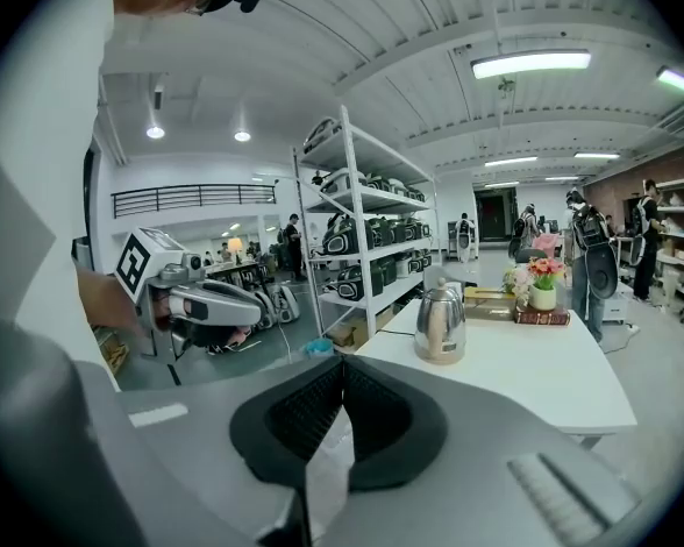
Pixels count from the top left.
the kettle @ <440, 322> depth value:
42 centimetres
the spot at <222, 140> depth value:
408 centimetres
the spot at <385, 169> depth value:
176 centimetres
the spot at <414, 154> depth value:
334 centimetres
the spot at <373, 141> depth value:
114 centimetres
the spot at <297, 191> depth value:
135 centimetres
